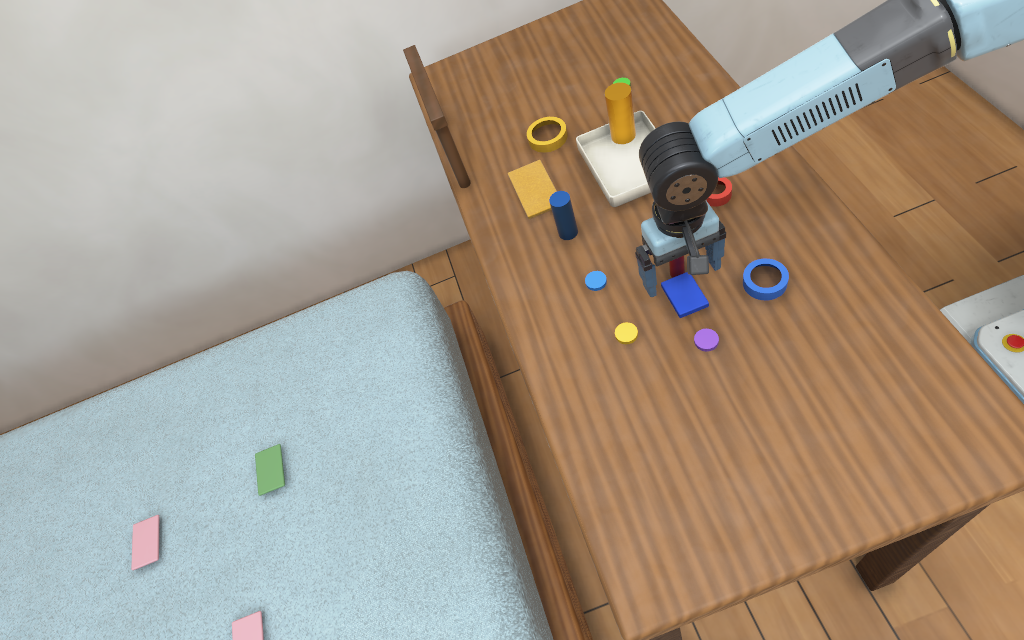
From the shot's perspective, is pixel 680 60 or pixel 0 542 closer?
pixel 680 60

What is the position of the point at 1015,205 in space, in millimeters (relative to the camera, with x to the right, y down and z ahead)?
(1446, -329, 1883)

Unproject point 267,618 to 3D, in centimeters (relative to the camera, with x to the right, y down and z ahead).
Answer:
(-45.7, 55.8, 122.6)

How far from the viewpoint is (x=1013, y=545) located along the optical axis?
4.757ft

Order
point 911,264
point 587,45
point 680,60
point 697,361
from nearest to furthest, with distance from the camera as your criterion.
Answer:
point 697,361 < point 680,60 < point 587,45 < point 911,264

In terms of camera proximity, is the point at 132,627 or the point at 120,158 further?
the point at 120,158

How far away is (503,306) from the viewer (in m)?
1.129

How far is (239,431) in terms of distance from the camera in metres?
1.468

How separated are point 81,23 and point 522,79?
0.965 meters

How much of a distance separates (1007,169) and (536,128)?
154.8 cm

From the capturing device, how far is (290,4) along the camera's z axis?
1525mm

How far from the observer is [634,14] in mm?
1470

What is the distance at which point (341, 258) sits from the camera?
7.204 ft

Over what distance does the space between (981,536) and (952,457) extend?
863 mm

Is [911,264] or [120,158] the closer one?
[120,158]

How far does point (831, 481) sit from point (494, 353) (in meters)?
1.276

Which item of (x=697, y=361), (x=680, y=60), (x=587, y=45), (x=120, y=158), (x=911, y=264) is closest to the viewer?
(x=697, y=361)

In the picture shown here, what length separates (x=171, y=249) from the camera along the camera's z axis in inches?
77.08

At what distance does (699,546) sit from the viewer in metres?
0.852

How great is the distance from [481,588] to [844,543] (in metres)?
0.619

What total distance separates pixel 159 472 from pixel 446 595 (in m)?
0.744

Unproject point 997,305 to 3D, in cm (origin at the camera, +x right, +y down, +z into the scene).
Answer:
(118.3, -3.5, 159.9)

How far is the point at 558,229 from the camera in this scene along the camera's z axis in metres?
1.158
